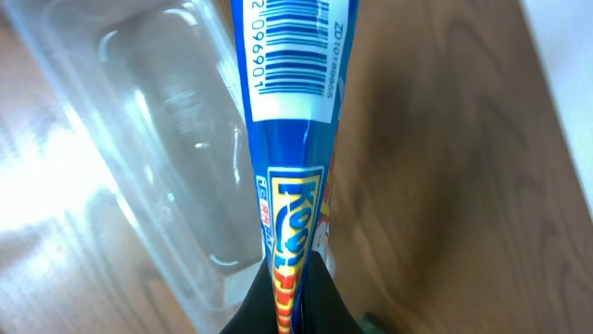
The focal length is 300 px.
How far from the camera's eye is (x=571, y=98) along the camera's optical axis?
37.9cm

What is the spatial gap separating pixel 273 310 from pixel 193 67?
1.019 feet

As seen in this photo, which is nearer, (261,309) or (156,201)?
(261,309)

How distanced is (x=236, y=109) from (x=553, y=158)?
44.7 cm

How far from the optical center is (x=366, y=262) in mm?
391

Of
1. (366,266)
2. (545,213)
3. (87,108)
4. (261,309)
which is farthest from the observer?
(545,213)

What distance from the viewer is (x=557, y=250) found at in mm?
447

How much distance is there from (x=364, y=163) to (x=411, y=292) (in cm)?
19.4

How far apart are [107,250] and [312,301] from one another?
34.4 centimetres

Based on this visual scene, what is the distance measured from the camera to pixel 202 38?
1.057 feet

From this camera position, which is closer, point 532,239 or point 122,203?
point 122,203

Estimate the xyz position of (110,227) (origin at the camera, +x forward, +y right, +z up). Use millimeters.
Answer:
(327, -200, -68)

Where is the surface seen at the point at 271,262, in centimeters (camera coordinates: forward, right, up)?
(6.8, -0.5, -2.2)

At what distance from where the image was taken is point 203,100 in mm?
329

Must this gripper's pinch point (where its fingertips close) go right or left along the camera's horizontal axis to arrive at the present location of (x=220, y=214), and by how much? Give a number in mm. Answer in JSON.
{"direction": "left", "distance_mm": 84}

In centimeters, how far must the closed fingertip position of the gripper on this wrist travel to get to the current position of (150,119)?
28.7

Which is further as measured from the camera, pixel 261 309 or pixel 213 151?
pixel 213 151

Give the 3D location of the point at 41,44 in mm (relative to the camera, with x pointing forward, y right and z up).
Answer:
(295, -250, 120)

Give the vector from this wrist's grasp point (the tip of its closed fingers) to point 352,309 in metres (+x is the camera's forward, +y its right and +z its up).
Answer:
(0.300, 0.078, -0.155)

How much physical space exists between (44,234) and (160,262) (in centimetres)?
12.2

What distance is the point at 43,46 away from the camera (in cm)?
29.6

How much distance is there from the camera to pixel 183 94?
0.325 meters

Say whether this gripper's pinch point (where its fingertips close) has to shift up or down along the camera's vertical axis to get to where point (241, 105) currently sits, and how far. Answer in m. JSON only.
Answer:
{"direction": "up", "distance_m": 0.103}

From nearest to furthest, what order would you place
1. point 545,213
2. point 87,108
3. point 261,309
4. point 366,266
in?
1. point 261,309
2. point 87,108
3. point 366,266
4. point 545,213

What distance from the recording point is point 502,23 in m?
0.386

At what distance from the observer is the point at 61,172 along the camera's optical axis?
311 millimetres

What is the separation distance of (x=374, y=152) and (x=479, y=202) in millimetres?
174
